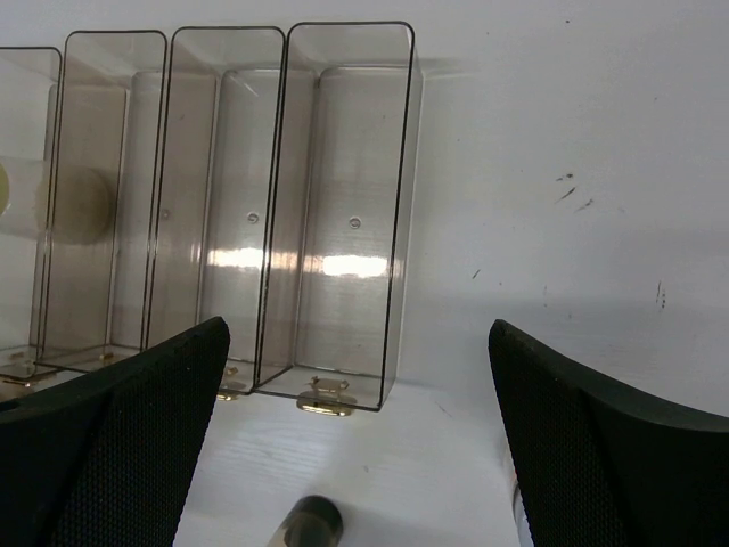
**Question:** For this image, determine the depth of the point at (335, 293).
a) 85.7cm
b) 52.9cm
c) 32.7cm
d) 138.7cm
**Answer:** c) 32.7cm

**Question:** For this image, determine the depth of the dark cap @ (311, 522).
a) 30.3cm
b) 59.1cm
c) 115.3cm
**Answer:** a) 30.3cm

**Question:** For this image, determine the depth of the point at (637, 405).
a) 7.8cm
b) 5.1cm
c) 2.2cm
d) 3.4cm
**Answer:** a) 7.8cm

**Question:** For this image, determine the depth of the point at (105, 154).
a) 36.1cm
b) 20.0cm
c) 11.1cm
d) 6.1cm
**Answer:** a) 36.1cm

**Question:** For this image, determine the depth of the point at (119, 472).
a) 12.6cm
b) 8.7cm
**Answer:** b) 8.7cm

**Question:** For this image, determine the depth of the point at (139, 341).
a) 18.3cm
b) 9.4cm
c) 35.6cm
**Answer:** c) 35.6cm

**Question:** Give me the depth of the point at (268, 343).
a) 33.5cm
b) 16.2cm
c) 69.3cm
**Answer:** a) 33.5cm

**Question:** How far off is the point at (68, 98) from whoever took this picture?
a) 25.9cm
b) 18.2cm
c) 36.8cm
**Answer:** c) 36.8cm

